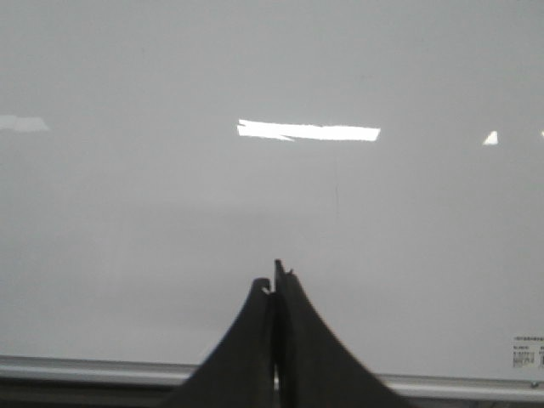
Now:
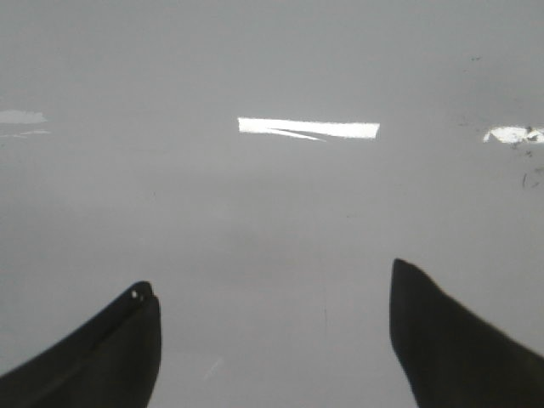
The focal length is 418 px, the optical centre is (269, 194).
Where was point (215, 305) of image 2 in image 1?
[211, 183]
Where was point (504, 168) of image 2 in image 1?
[537, 21]
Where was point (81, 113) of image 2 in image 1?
out of view
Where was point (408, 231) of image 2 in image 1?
[431, 95]
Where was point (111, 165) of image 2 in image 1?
[95, 20]
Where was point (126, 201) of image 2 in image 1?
[111, 61]
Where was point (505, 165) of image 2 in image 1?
[538, 17]
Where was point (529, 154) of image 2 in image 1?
out of view
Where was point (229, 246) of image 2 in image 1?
[228, 115]
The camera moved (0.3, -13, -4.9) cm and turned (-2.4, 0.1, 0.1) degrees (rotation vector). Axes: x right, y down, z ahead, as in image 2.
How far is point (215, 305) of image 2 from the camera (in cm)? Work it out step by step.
Same point in image 1: (211, 183)
Lens distortion: small
With the camera's turn undone = (211, 183) rotated by (2.4, -0.1, -0.1) degrees = (210, 166)
Shift in y = 166 - 305 = -139 px
Pixels from centre = 166 - 194 = -28 px
Depth = (focal length * move down - pixels from centre * move ahead) / shift = (418 * (-13) - (-28) * (-4.9)) / (-139) = (-5434 - 137.2) / (-139) = -5571.2 / (-139) = 40.1 cm
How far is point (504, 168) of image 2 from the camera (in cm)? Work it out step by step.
Same point in image 1: (537, 21)
Lens distortion: small
With the camera's turn undone = (537, 21) rotated by (2.4, -0.1, -0.1) degrees = (541, 0)
Shift in y = 0 - 168 = -168 px
Pixels from centre = 0 - 194 = -194 px
Depth = (focal length * move down - pixels from centre * move ahead) / shift = (418 * (-13) - (-194) * (-4.9)) / (-168) = (-5434 - 950.6) / (-168) = -6384.6 / (-168) = 38.0 cm
